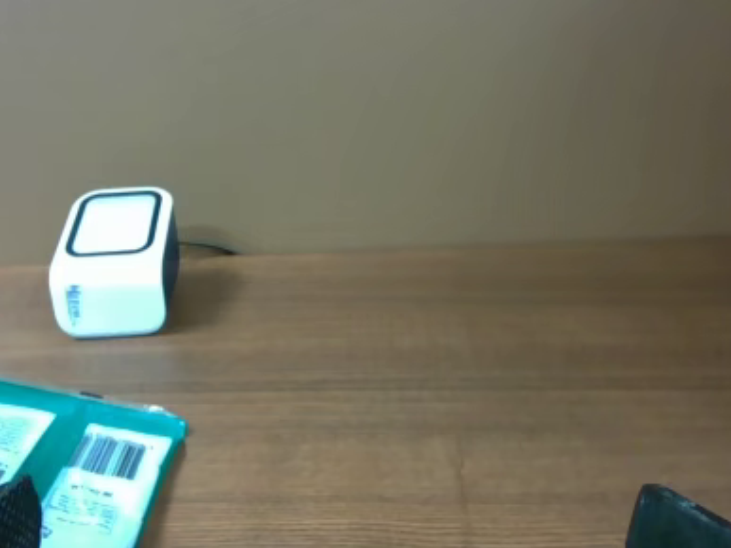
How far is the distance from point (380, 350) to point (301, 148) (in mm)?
228

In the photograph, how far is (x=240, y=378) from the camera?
0.433 meters

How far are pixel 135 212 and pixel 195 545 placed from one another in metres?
0.305

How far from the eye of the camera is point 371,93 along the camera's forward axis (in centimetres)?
56.6

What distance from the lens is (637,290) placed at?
54.2cm

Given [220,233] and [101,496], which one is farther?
[220,233]

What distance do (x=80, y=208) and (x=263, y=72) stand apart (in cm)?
20.2

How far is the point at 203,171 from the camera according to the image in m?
0.591

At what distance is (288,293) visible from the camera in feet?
1.796

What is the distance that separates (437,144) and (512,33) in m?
0.116

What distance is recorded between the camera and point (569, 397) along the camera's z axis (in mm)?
408

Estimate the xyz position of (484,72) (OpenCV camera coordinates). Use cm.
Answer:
(10.7, -18.2, 56.4)

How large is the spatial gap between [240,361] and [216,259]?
7.72 inches

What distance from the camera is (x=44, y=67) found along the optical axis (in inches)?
21.24

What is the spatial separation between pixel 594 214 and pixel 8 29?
575 millimetres

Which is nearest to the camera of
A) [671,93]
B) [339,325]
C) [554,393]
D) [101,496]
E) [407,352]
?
[101,496]

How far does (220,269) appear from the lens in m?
0.596

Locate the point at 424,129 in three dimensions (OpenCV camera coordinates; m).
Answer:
(0.054, -0.136, 0.584)

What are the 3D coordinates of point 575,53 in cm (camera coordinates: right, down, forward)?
(18.7, -19.7, 56.1)

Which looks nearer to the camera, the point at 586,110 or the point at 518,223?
the point at 586,110

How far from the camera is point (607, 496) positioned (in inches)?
13.03

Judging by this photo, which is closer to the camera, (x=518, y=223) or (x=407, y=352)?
(x=407, y=352)

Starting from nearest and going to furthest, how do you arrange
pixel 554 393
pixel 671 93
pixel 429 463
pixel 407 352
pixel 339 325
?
pixel 429 463 < pixel 554 393 < pixel 407 352 < pixel 339 325 < pixel 671 93
